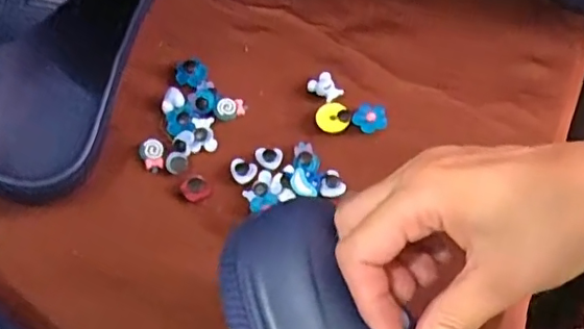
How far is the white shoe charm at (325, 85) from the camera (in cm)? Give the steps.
Opposite edges: (313, 78), (331, 101)
Actual size: about 2.3 cm
Apparent size = sqrt((331 - 313)^2 + (101 - 78)^2) = 29 px
Focal length: about 590 px
Depth = focal length * actual size / apparent size = 590 * 2.3 / 29 = 46.8 cm
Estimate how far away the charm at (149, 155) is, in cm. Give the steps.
Opposite edges: (152, 138), (152, 172)
Actual size: about 2.5 cm
Apparent size = 172 - 138 = 34 px
Depth = focal length * actual size / apparent size = 590 * 2.5 / 34 = 43.4 cm
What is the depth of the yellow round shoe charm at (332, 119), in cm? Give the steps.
Opposite edges: (314, 118), (350, 118)
Actual size: about 2.7 cm
Apparent size = 350 - 314 = 36 px
Depth = focal length * actual size / apparent size = 590 * 2.7 / 36 = 44.2 cm
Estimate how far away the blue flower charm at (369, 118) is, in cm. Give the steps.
Opposite edges: (351, 118), (387, 118)
Actual size: about 2.7 cm
Apparent size = 387 - 351 = 36 px
Depth = focal length * actual size / apparent size = 590 * 2.7 / 36 = 44.2 cm
